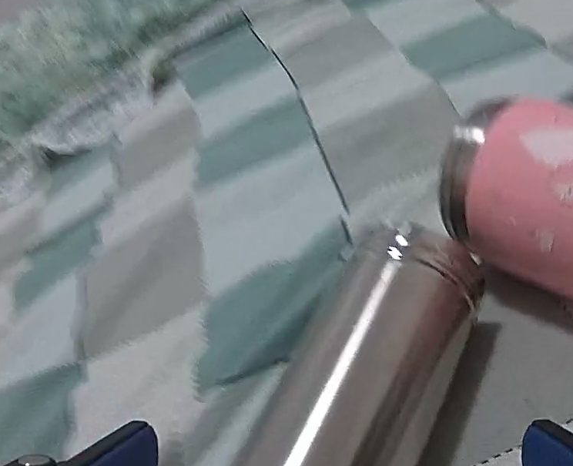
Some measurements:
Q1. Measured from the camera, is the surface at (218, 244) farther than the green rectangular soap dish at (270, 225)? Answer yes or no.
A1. I don't see any green rectangular soap dish in this image.

